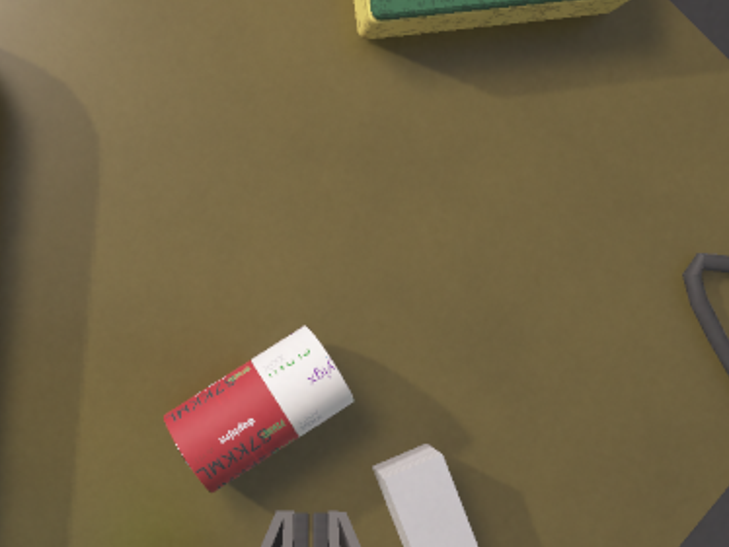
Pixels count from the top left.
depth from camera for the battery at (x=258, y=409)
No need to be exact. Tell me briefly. From where the picture was taken, the battery at (x=258, y=409) is about 29 centimeters away.
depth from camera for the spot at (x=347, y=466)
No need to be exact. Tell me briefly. From where the picture was taken, the spot at (x=347, y=466) is about 33 centimeters away.
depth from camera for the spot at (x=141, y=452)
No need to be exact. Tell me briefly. From where the picture was taken, the spot at (x=141, y=452) is about 32 centimeters away.
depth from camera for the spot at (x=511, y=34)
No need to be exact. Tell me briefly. From where the picture was taken, the spot at (x=511, y=34) is about 35 centimeters away.
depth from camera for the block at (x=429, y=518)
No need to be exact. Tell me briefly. From where the picture was taken, the block at (x=429, y=518) is about 32 centimeters away.
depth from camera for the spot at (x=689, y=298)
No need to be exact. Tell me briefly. From where the picture was taken, the spot at (x=689, y=298) is about 36 centimeters away.
